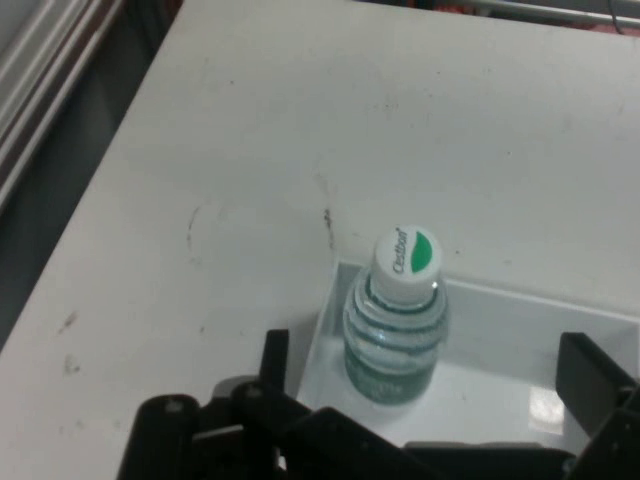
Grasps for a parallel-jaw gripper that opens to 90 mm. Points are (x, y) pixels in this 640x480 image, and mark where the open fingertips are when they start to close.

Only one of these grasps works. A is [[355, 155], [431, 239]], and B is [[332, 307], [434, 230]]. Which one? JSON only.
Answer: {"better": "B", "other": "finger_hits_object"}

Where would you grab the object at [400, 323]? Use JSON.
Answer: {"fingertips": [[342, 287], [461, 305]]}

